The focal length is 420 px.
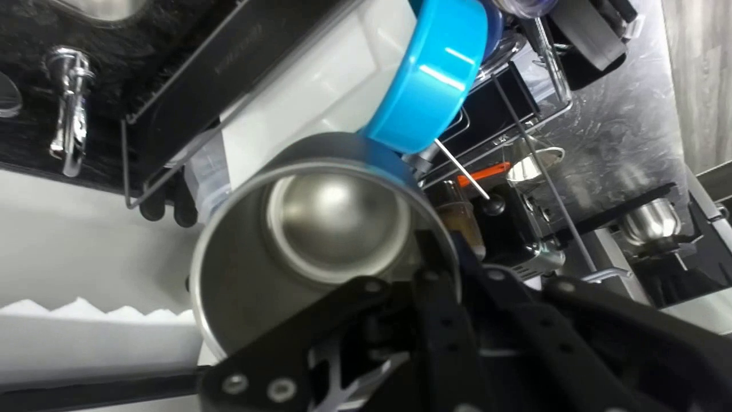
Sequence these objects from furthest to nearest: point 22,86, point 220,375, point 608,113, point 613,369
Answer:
point 608,113
point 22,86
point 613,369
point 220,375

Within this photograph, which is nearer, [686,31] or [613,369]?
[613,369]

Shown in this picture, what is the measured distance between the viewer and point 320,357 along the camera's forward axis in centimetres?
9.7

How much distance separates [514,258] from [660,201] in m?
0.821

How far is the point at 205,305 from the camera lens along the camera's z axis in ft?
0.481

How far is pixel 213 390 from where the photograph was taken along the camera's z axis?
8.1 centimetres

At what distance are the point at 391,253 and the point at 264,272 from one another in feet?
0.205

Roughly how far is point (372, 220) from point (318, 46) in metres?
0.159

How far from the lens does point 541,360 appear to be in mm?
87

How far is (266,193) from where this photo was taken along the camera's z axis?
19.4cm

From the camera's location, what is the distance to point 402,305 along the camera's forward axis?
12.2cm

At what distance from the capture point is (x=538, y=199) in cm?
119.0

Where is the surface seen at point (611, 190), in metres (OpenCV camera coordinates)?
(0.755, -0.052, 1.294)

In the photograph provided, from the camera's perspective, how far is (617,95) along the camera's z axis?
2.569 feet

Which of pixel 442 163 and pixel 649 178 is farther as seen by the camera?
pixel 649 178

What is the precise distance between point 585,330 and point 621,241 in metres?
1.658

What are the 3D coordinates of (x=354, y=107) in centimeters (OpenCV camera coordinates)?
(-0.8, -6.9, 28.8)

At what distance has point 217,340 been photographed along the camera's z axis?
14.7cm

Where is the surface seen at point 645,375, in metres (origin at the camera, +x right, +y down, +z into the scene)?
(0.068, 0.041, 0.103)

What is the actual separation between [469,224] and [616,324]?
67.0cm

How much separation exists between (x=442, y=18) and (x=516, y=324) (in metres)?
0.172

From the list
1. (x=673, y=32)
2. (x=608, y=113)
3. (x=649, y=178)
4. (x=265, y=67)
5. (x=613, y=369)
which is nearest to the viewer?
(x=613, y=369)

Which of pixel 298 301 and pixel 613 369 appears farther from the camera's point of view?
pixel 298 301
